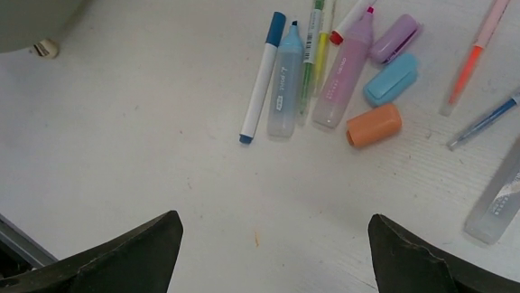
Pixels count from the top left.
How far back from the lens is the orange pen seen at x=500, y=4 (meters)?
0.261
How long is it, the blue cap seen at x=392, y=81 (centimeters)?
4.7
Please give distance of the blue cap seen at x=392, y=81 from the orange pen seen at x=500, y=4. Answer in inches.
3.8
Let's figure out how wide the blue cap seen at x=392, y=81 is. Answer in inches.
0.9
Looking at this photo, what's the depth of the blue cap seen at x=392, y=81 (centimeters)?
27.5
